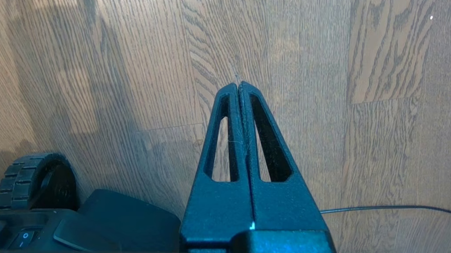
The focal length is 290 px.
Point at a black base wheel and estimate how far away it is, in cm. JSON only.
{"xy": [38, 185], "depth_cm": 44.9}
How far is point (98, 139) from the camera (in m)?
0.525
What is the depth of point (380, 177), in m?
0.547
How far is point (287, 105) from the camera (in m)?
0.487
